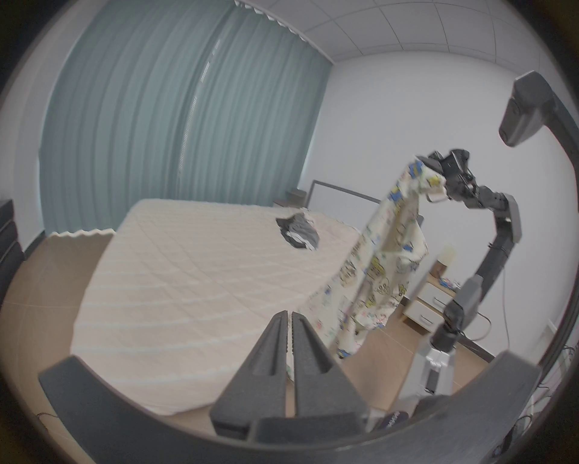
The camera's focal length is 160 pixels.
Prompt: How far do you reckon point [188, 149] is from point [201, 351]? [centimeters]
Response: 168.9

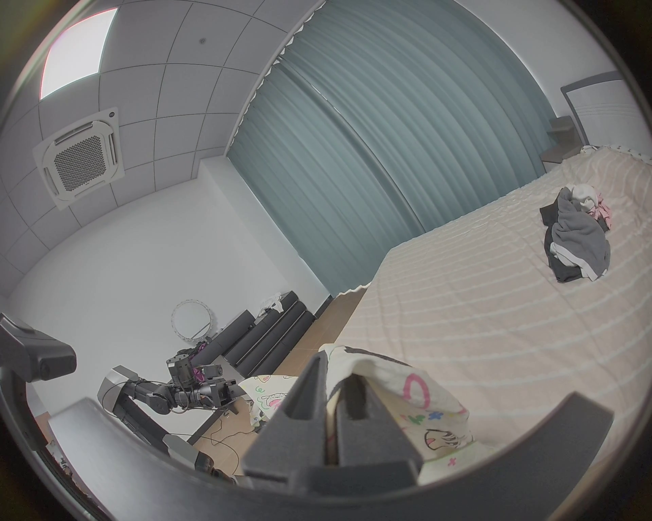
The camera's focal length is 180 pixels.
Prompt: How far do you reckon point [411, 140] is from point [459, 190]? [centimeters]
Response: 58.9

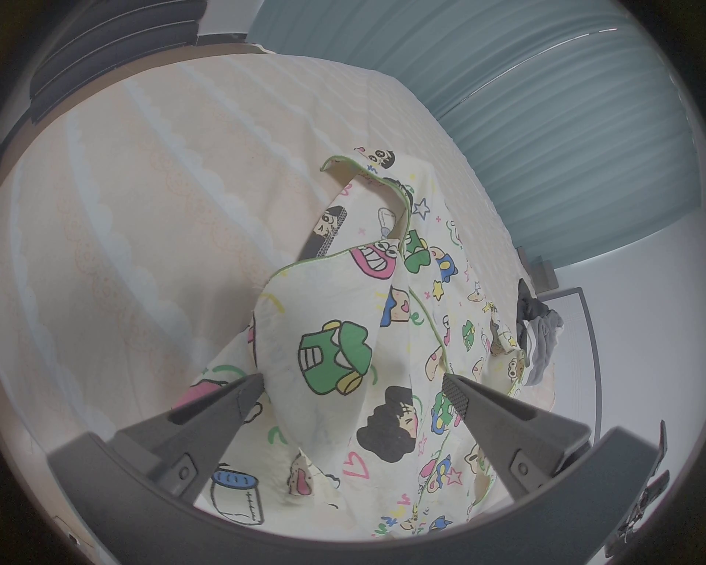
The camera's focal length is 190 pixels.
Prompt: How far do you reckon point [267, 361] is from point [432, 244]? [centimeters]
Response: 21.5

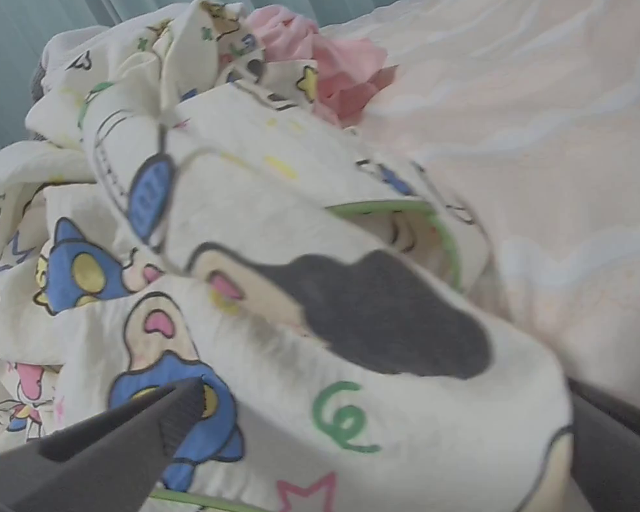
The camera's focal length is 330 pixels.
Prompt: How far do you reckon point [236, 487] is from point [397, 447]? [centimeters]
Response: 4.5

